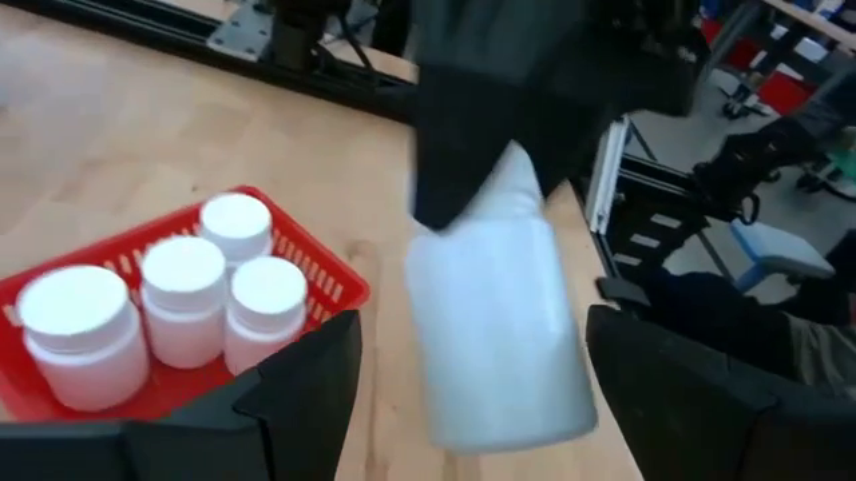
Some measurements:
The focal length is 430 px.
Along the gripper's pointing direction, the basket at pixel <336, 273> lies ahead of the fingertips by 14.2 cm.
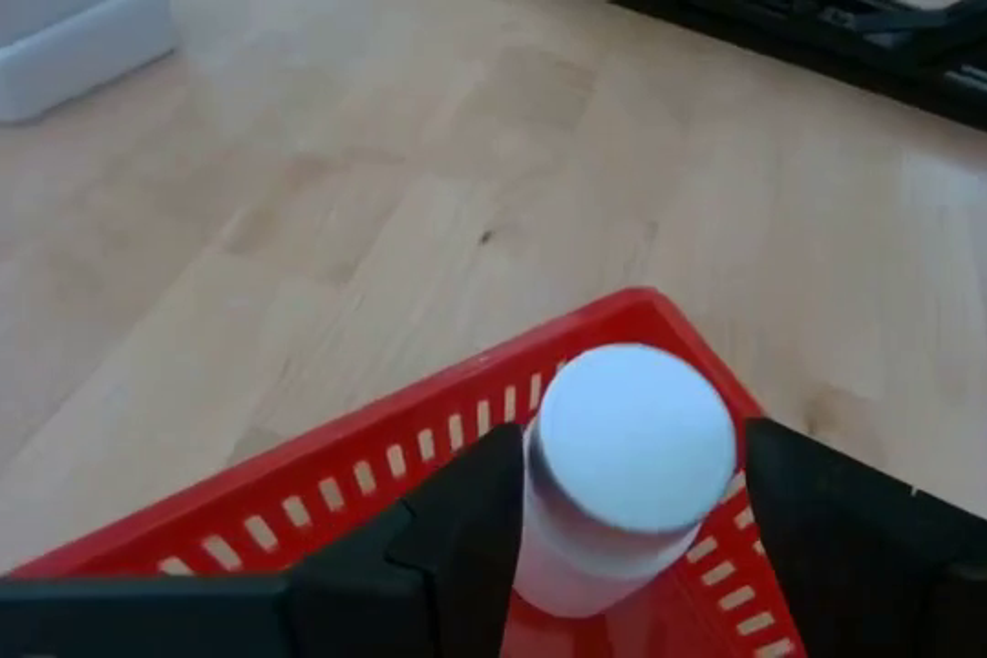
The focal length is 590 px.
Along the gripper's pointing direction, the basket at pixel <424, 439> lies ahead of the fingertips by 1.4 cm.
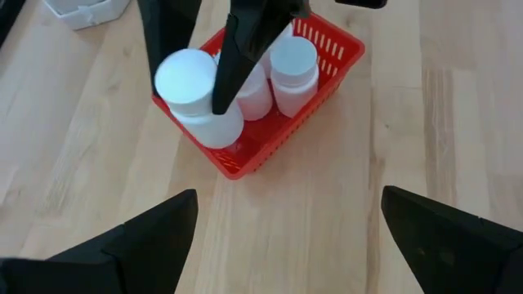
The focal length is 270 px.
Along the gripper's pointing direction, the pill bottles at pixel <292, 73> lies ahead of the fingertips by 10.5 cm.
